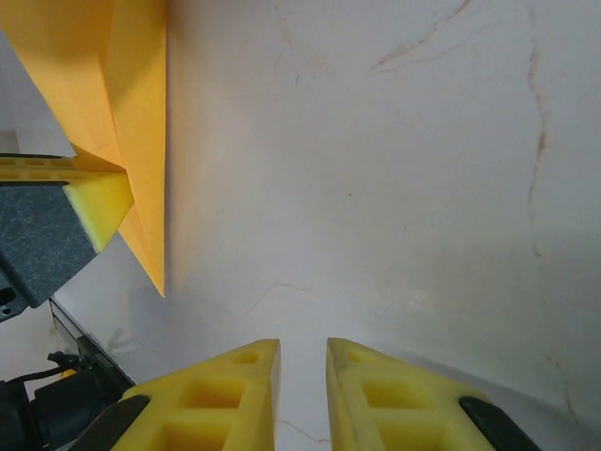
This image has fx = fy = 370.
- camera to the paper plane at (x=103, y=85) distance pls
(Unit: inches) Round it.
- About 6 in.
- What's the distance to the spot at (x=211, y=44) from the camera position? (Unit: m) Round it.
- I'd say 0.15 m.
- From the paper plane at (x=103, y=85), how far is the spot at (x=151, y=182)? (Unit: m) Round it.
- Estimated: 0.05 m.
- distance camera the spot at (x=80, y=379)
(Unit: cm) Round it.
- Somewhere near 38 cm.
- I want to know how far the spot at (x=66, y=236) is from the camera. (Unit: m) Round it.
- The depth is 0.16 m.
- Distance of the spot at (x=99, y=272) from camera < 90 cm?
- yes
